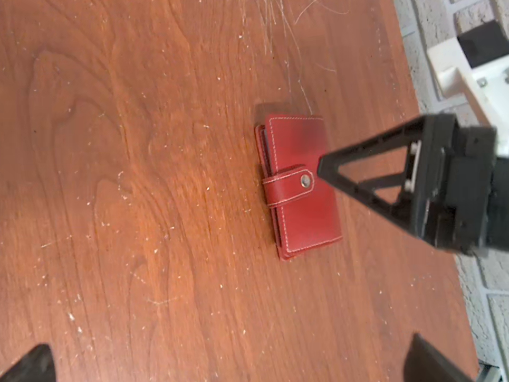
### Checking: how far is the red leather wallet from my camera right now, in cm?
It's roughly 29 cm from the lens.

